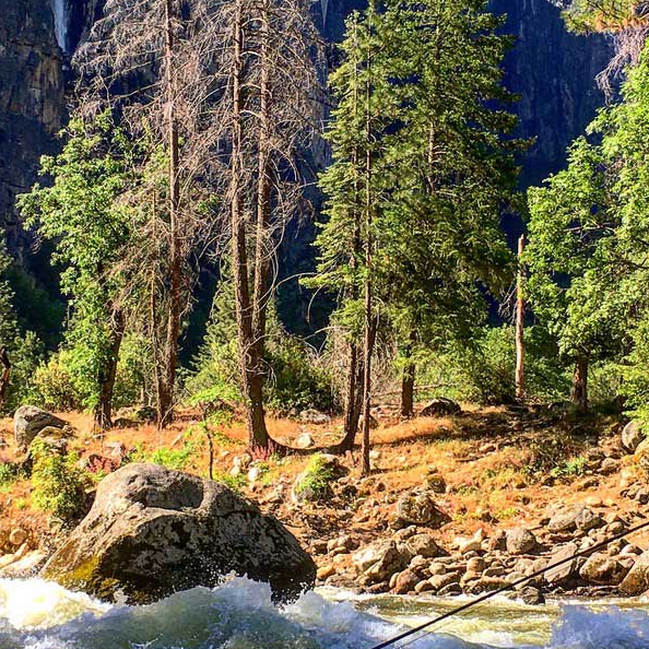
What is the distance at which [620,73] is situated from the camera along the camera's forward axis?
22.3m

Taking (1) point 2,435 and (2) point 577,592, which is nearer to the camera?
(2) point 577,592

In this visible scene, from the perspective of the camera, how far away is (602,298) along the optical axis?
17416mm

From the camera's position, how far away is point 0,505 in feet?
63.5

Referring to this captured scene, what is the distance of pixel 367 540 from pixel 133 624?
753cm

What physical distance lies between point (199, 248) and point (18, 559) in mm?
9204

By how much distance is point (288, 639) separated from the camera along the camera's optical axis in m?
10.1

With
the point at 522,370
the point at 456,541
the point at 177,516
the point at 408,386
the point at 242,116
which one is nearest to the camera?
the point at 177,516

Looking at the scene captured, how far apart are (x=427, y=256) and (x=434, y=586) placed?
8.52 m

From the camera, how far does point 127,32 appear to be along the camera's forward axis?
22400mm

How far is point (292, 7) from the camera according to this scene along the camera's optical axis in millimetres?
20228

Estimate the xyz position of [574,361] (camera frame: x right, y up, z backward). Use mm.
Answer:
(6357, -932, -28162)

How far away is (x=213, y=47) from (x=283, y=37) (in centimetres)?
164

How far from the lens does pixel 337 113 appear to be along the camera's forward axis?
2227 cm

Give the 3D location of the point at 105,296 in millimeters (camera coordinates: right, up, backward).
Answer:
(-5265, 670, -25032)

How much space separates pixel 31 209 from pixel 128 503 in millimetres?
15862

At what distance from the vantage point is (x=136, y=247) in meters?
23.0

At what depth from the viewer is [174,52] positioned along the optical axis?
75.4 feet

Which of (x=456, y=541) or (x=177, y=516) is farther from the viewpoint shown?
(x=456, y=541)

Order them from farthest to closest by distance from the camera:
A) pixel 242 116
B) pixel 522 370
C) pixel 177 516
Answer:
pixel 522 370, pixel 242 116, pixel 177 516

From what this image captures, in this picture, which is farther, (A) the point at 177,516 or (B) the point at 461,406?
(B) the point at 461,406

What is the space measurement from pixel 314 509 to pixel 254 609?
8.22 meters

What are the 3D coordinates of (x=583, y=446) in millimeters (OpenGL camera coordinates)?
(4948, -2341, -21140)
